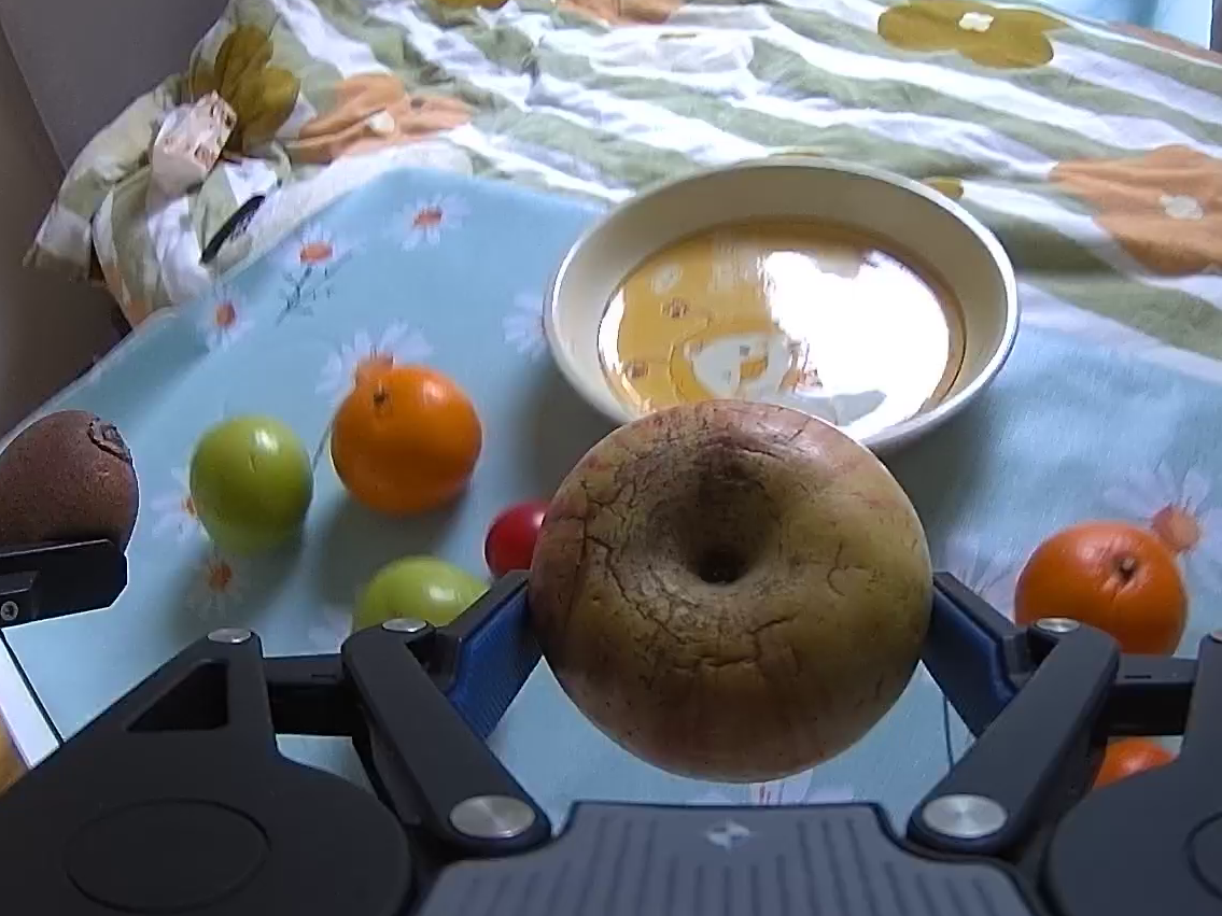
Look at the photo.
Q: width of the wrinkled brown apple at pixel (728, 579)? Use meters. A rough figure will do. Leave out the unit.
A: 0.06
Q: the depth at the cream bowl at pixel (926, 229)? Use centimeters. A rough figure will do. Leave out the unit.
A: 38
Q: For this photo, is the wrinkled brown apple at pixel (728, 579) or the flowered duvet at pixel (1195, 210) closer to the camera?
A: wrinkled brown apple
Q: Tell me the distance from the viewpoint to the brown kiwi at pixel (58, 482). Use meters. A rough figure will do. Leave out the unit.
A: 0.14
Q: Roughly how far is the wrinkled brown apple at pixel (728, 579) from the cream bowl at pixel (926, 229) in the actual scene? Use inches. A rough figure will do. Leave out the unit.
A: 12
